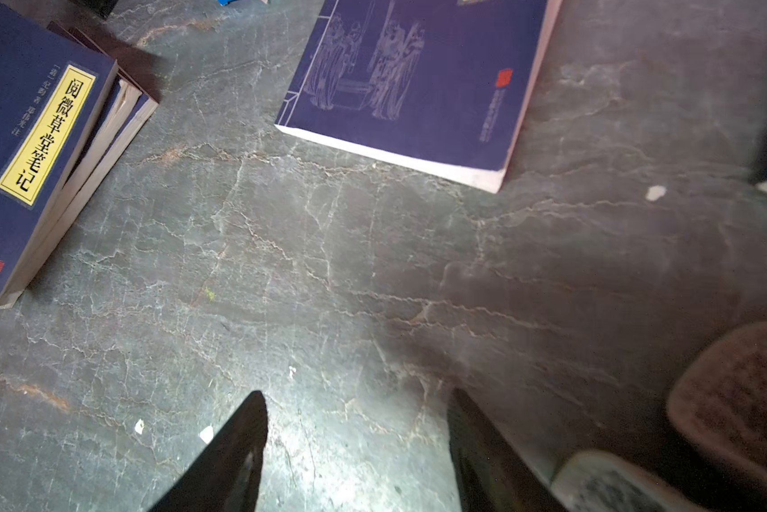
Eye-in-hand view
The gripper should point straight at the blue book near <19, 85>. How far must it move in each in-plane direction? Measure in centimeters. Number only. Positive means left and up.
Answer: [+25.4, +8.3]
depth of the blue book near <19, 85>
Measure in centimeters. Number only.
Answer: 22.5
